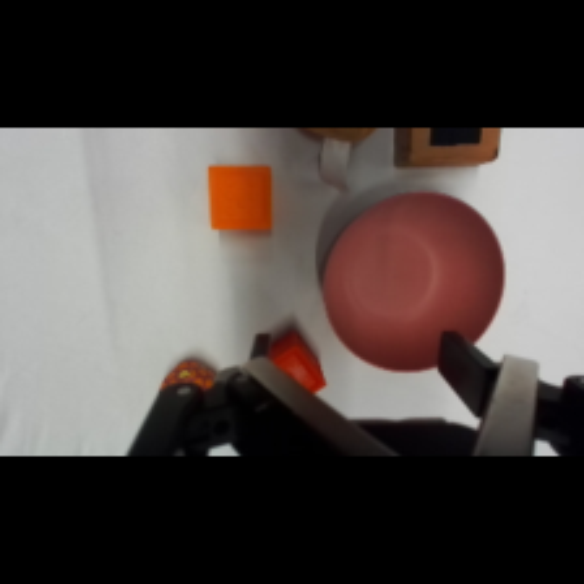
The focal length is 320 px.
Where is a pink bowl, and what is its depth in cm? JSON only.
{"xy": [413, 280], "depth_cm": 35.6}
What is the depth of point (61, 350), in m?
0.355
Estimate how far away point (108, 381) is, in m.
0.366
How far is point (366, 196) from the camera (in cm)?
33.8
